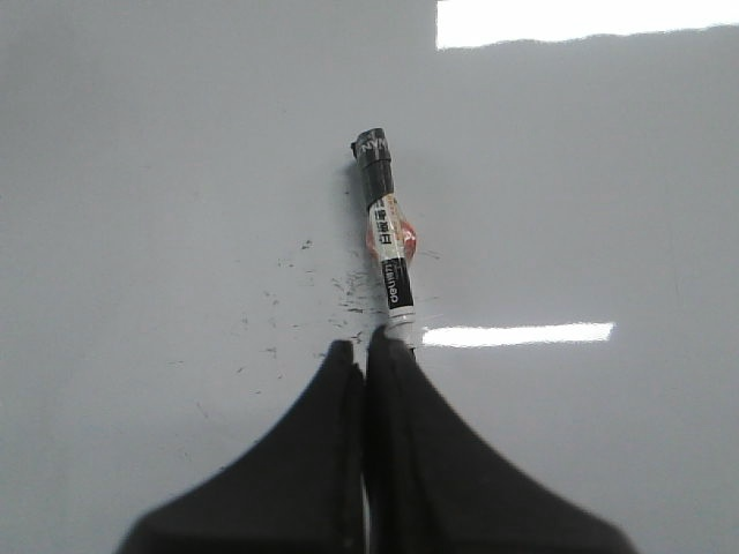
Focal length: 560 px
From this vantage point, how far off is the spot at pixel [44, 251]?
1: 56.7 cm
2: 35.3 cm
2
Could you estimate how far the spot at pixel [581, 489] is from the camera?
1: 15.7 cm
2: 124.2 cm
3: 31.2 cm
4: 62.3 cm
3
What's the depth of the spot at pixel [166, 260] in this frame?
1: 139.8 cm
2: 35.0 cm
3: 17.5 cm
4: 69.9 cm
2
How far is the spot at pixel [216, 300] to the spot at pixel [32, 455]?
1: 7.8 cm
2: 13.2 cm
3: 4.7 cm
4: 2.8 cm
2
Does the spot at pixel [471, 455] appear deeper in the image than the spot at pixel [216, 300]?
1: Yes
2: No
2
depth from camera for the spot at pixel [276, 349]
1: 7.6 cm
2: 15.9 cm
3: 3.6 cm
4: 33.5 cm
4
